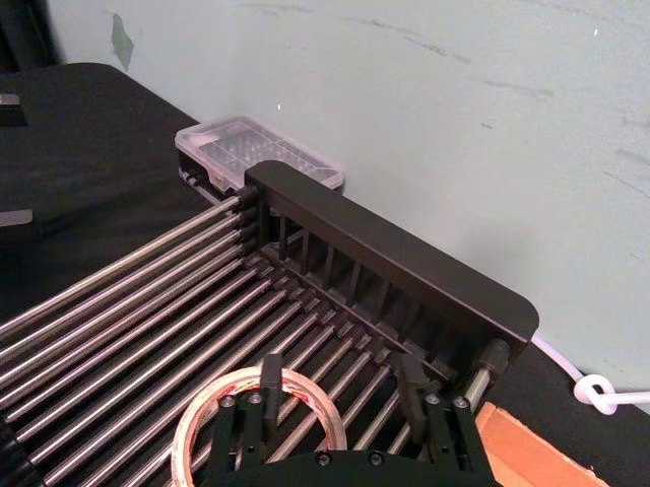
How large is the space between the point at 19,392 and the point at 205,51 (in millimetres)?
383

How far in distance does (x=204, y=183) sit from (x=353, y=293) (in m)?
0.200

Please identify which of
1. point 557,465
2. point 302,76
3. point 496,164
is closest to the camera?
point 557,465

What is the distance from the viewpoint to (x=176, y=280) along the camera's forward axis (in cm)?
28.3

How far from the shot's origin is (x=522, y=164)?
26.0cm

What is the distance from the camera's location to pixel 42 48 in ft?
2.422

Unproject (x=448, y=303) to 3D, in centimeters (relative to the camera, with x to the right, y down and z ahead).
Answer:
(6.8, 3.1, 22.6)

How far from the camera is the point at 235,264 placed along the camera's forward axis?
0.323m

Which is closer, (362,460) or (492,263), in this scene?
(362,460)

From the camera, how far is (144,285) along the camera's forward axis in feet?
0.866

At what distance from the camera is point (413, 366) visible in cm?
17.9

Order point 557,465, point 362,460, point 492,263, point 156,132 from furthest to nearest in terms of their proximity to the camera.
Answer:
point 156,132, point 492,263, point 557,465, point 362,460

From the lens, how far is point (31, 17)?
0.721m

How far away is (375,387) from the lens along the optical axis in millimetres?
260

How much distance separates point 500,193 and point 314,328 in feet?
0.541

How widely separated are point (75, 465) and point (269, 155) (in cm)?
27.7

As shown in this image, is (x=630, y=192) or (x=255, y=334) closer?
(x=630, y=192)

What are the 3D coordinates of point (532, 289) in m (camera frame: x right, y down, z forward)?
(0.153, 0.030, 0.297)

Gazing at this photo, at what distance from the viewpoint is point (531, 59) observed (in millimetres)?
229

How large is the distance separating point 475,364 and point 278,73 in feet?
1.035

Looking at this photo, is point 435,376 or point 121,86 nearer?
point 435,376

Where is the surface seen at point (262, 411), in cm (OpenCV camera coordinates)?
(-2.5, 6.3, 15.4)

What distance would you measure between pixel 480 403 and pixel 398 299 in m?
0.082
